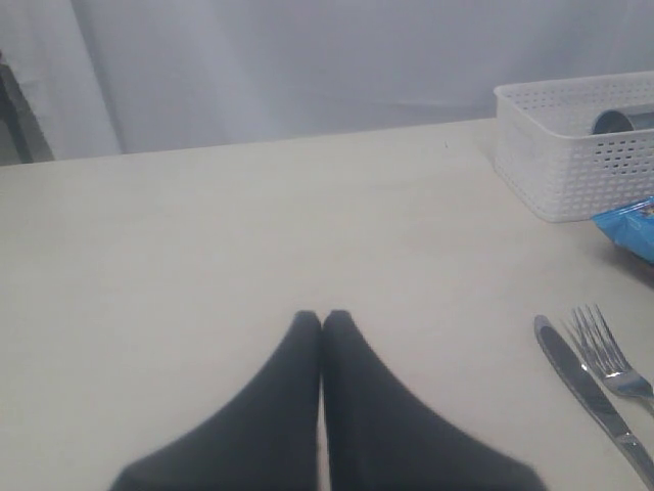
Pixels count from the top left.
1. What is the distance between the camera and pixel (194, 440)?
The estimated depth of pixel (194, 440) from the camera is 2.5 inches.
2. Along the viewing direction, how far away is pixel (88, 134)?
The z-distance from the camera to pixel (88, 134) is 30.0 inches.
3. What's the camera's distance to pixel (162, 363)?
Looking through the camera, pixel (162, 363) is about 14.3 inches away.
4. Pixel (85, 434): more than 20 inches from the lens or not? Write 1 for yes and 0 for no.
0
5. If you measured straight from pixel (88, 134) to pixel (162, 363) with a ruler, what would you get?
From pixel (88, 134) to pixel (162, 363) it is 20.4 inches.
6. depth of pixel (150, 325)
Seen from the camera, pixel (150, 325) lies at a depth of 15.6 inches.
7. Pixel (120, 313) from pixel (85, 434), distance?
The segment joining pixel (120, 313) and pixel (85, 434) has a length of 4.3 inches.
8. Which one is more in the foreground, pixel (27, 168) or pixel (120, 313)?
Measured from the camera, the closer of pixel (27, 168) and pixel (120, 313) is pixel (120, 313).
